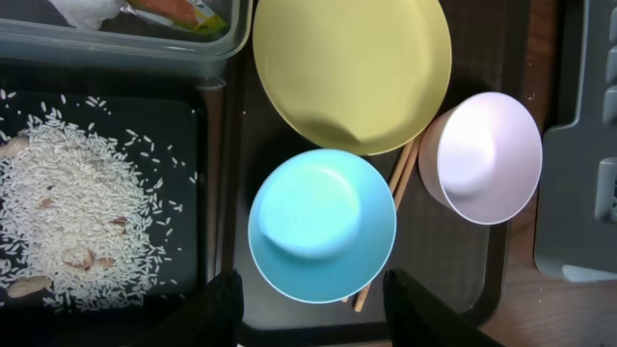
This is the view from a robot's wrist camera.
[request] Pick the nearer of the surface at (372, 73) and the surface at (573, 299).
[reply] The surface at (372, 73)
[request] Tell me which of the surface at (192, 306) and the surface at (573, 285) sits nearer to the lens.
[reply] The surface at (192, 306)
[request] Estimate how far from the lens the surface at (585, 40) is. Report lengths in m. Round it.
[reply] About 0.32 metres
